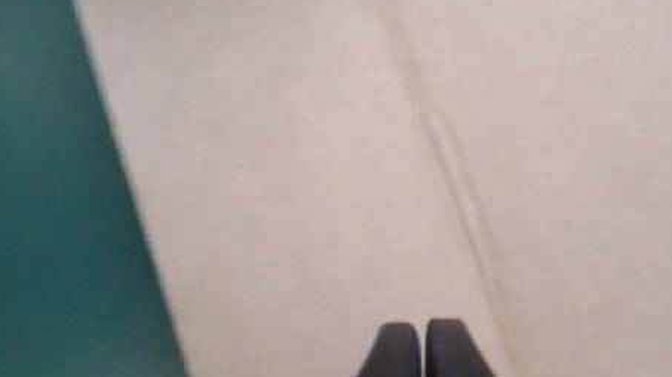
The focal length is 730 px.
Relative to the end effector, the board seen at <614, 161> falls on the right.
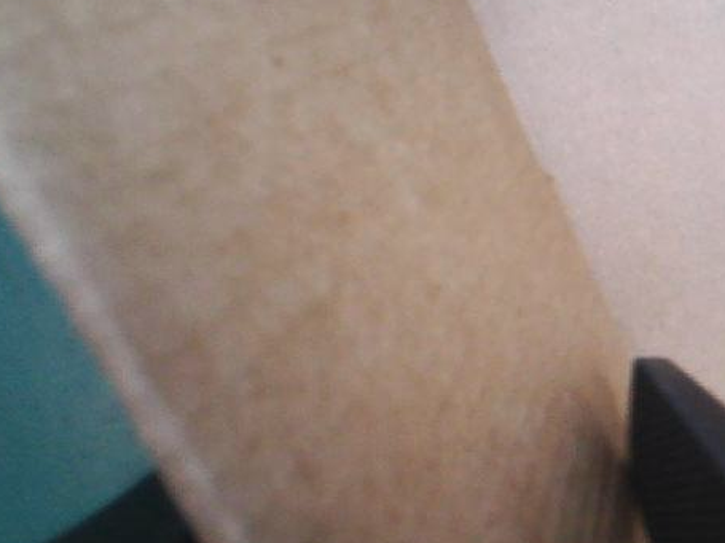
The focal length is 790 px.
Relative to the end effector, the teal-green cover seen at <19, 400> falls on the left.
